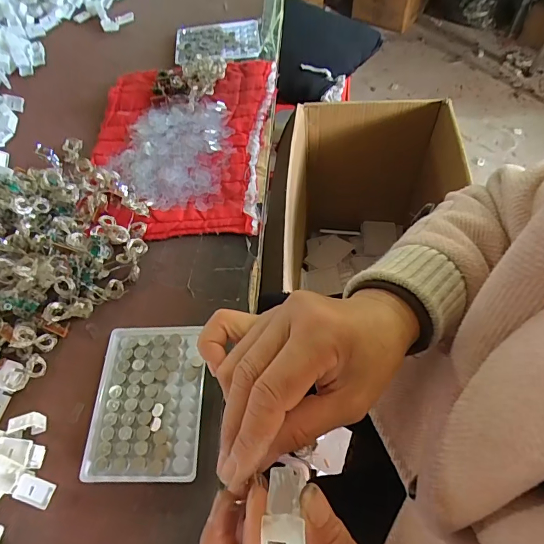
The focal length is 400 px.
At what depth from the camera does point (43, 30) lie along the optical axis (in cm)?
69.2

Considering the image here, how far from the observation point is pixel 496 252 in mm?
298

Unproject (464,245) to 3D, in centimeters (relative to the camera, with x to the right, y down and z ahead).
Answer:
(14.3, -2.0, 29.5)

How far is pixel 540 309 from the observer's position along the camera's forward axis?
214 millimetres

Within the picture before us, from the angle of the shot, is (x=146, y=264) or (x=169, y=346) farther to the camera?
(x=146, y=264)

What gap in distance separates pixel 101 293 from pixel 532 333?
365mm

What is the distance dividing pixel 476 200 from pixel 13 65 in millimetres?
700

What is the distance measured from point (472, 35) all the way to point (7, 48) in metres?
1.872

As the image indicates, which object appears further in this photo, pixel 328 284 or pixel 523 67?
pixel 523 67

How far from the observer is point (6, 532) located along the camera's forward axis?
30.5 centimetres

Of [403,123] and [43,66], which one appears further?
[403,123]

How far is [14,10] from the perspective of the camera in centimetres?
70.0

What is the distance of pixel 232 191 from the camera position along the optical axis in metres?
0.463

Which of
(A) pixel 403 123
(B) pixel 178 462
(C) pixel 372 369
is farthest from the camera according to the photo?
(A) pixel 403 123

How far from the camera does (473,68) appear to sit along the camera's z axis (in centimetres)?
166.5

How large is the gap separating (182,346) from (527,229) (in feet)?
0.937

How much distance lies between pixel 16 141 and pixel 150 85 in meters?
0.197

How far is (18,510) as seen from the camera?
0.312m

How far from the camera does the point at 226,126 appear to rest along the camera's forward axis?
510mm

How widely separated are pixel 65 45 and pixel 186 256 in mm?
502

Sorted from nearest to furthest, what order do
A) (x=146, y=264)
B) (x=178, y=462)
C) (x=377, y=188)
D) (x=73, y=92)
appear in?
(x=178, y=462)
(x=146, y=264)
(x=73, y=92)
(x=377, y=188)

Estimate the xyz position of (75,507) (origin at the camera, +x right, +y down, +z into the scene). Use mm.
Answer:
(-154, 184, 311)

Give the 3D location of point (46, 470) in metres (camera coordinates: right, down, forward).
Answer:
(-0.185, 0.163, 0.325)
